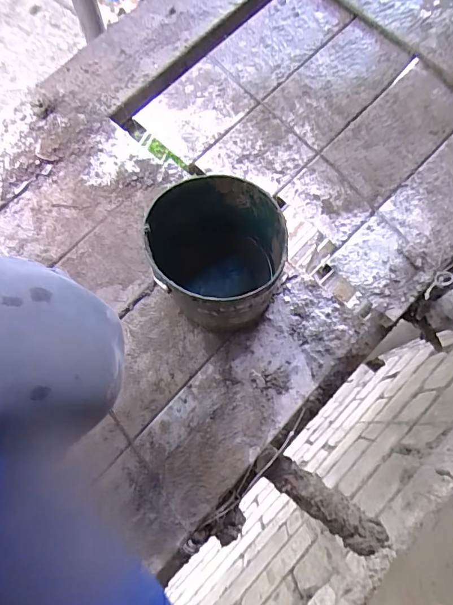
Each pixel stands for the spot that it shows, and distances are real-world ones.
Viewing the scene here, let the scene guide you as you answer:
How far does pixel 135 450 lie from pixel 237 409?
16.8 centimetres

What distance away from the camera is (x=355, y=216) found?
0.76 meters

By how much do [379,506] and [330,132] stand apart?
80.4 cm

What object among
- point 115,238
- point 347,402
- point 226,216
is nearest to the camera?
point 226,216

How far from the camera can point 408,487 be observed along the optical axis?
911 mm

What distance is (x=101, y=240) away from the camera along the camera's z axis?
76.0 cm

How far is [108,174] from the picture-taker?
0.80 meters

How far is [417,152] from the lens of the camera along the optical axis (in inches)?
31.16

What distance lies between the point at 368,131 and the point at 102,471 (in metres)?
0.74

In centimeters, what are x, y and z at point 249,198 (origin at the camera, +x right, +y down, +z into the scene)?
(3.1, -13.9, 57.9)

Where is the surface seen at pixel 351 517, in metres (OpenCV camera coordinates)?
(0.193, 0.332, 0.672)

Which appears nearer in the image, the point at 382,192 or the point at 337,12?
the point at 382,192

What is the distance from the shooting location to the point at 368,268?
73.3 cm

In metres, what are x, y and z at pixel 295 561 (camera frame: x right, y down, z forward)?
(0.180, 0.672, 1.126)

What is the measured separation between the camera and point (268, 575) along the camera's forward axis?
3.984 feet

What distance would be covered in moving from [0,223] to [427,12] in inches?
36.26

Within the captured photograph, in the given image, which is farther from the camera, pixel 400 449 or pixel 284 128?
pixel 400 449

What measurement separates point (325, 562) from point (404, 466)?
281 millimetres

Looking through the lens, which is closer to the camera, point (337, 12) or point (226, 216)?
point (226, 216)

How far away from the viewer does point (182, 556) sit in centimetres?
72.1

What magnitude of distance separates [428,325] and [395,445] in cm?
52.8

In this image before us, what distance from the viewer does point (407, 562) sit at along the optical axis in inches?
23.40

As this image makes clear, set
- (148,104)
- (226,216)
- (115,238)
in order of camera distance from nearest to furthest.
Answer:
(226,216) < (115,238) < (148,104)
